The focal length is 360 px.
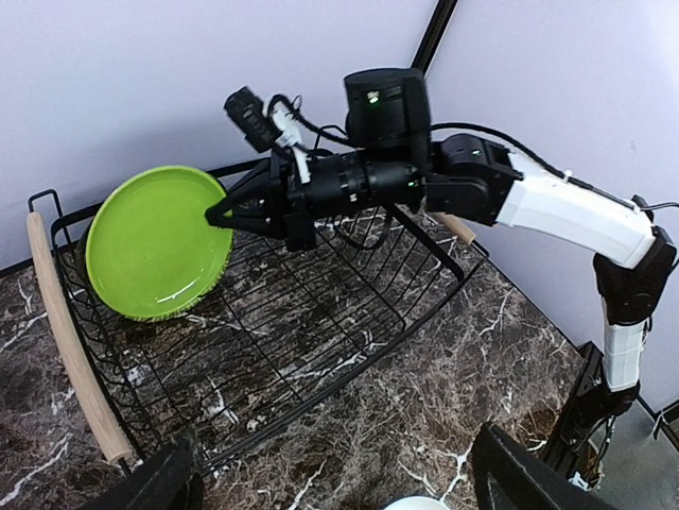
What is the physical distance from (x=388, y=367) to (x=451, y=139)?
334 millimetres

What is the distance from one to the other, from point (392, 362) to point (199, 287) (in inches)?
11.97

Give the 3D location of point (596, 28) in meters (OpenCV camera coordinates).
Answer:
(0.513, -0.438, 0.472)

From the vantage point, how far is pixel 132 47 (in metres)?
0.37

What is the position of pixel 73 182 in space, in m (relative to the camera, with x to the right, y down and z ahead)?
(-0.382, -0.110, 0.441)

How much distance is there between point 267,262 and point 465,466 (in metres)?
0.43

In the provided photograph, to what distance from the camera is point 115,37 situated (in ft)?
1.14

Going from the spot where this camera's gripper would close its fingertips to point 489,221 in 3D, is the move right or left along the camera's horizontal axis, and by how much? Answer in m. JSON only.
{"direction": "right", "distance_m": 0.142}

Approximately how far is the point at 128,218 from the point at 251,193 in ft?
0.37

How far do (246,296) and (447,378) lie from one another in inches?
13.06

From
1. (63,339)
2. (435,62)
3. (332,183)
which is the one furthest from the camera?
(435,62)

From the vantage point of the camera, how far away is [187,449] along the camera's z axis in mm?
82

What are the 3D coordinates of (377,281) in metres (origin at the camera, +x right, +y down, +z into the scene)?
(0.081, 0.043, 0.627)

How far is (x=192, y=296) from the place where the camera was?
354mm

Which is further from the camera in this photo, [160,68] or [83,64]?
[160,68]

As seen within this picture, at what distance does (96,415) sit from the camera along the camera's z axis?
183mm

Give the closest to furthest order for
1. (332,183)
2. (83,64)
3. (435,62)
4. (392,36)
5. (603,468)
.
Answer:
(332,183)
(83,64)
(603,468)
(392,36)
(435,62)

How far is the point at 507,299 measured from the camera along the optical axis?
696 millimetres

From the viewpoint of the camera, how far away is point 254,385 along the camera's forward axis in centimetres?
43.8

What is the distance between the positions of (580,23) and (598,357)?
71.9 cm

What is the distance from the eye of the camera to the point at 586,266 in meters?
0.66

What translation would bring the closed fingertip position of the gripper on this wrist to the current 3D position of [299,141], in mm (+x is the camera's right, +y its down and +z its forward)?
(-29, -151, 207)

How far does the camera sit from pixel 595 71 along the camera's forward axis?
20.17 inches

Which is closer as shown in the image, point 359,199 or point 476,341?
point 359,199

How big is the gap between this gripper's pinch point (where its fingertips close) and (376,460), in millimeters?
382

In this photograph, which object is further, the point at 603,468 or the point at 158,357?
the point at 603,468

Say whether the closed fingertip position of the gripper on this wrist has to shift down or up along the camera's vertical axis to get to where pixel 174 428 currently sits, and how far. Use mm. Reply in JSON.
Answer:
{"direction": "down", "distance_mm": 147}
